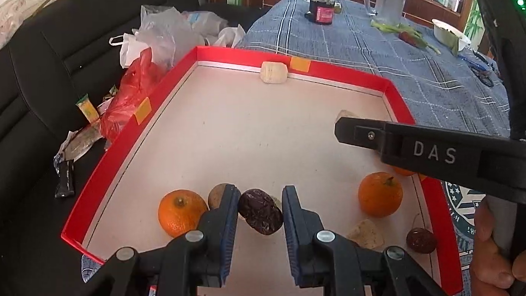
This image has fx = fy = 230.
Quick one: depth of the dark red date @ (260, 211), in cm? 10.7cm or so.
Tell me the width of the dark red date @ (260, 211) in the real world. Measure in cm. Best guess: 1.8cm.
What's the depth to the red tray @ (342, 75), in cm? Maybe 27.2cm.
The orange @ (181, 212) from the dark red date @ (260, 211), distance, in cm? About 4.4cm.
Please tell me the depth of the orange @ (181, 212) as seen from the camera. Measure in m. About 0.116m.
